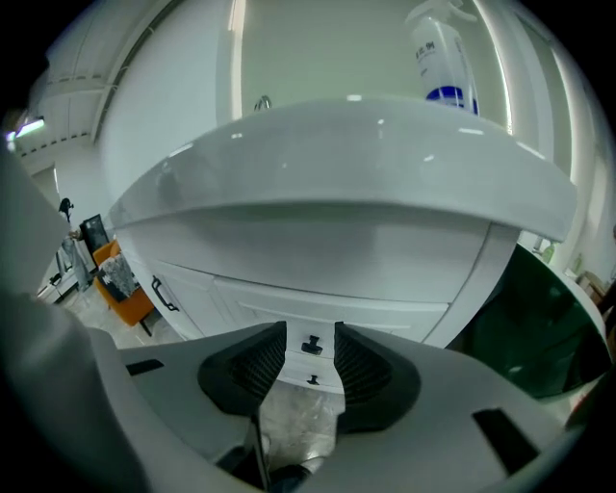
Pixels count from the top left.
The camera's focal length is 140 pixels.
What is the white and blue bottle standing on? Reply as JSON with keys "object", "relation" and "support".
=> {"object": "bottle", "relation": "on", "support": "countertop"}
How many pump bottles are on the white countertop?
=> There is one pump bottle on the countertop.
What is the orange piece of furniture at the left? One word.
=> Chair
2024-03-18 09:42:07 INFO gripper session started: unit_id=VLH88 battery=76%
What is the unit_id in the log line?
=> The unit_id is VLH88.
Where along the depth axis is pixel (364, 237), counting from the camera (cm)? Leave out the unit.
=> 10.0
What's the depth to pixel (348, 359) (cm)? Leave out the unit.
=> 7.9
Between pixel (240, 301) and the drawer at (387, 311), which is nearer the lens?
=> drawer at (387, 311)
